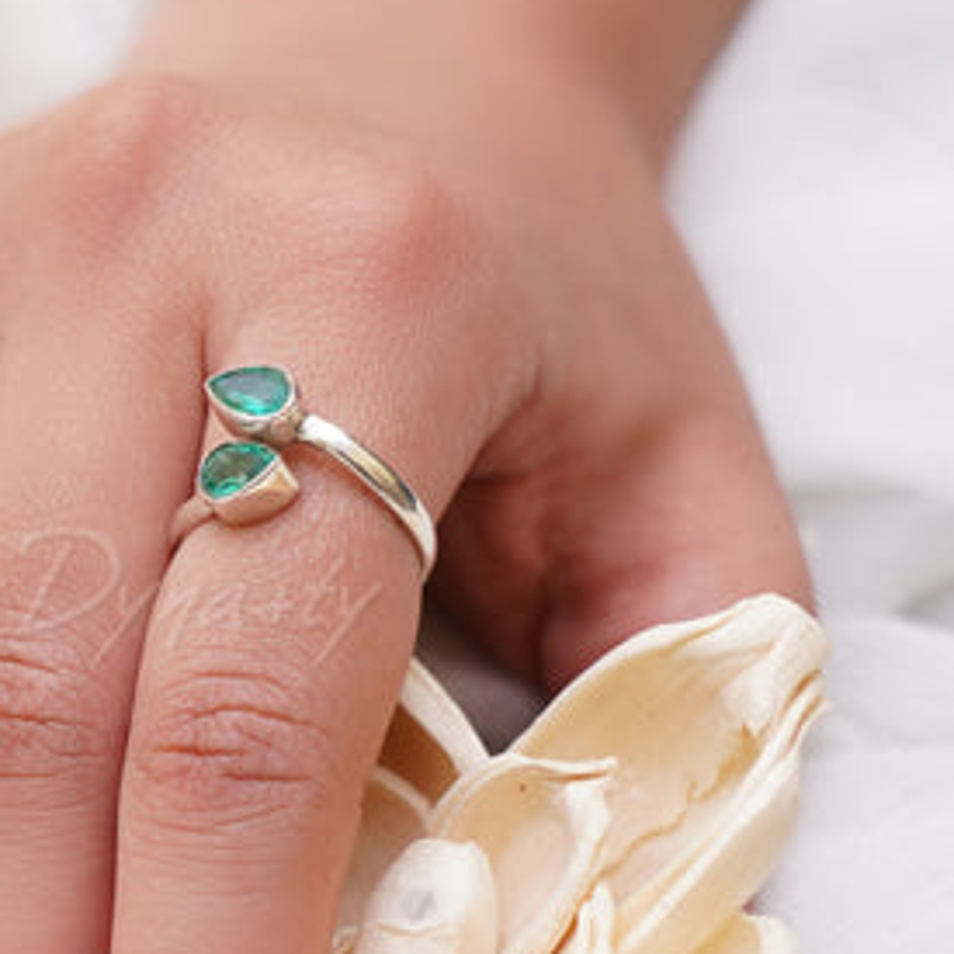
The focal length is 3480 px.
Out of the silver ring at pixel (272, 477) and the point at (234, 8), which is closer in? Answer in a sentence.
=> Between the silver ring at pixel (272, 477) and the point at (234, 8), the one that comes first in depth is the silver ring at pixel (272, 477).
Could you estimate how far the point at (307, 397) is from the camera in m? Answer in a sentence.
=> Looking through the camera, the point at (307, 397) is about 0.289 m away.
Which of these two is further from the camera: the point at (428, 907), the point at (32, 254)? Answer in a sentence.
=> Looking at the point at (428, 907) and the point at (32, 254), the one further back is the point at (32, 254).
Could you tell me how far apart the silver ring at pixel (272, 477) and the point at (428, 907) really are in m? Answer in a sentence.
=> As the crow flies, the silver ring at pixel (272, 477) to the point at (428, 907) is 0.038 m.
